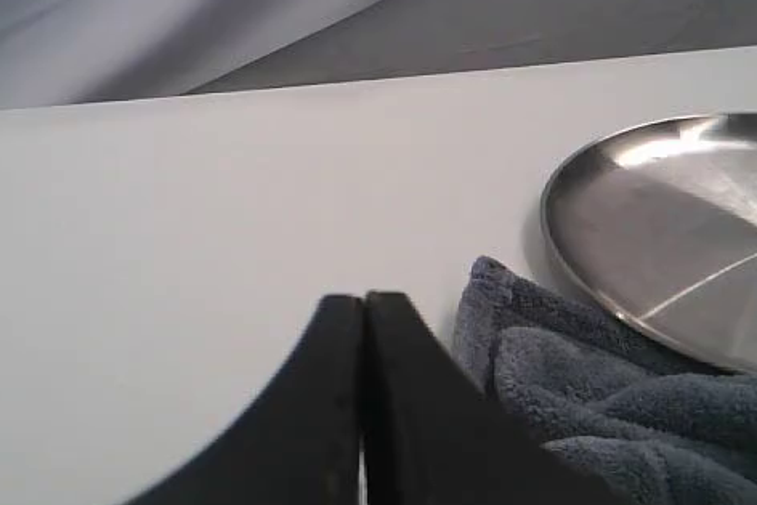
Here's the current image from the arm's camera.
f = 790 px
How much left-right adjustment before the fingers are lined up with the plate located at 728,223? [cm] Roughly is fine.
right: 21

Along the approach vector, what's the offset from the TCP to the towel located at 648,416? [cm] Roughly is fine. Number only.
15

sideways + vertical offset from gripper axis to the towel located at 648,416
[cm] Roughly is fine.
right: 11, down: 12

How much farther forward along the approach axis is the plate located at 728,223 than the fingertips? [cm] Roughly is fine. Number only.
31

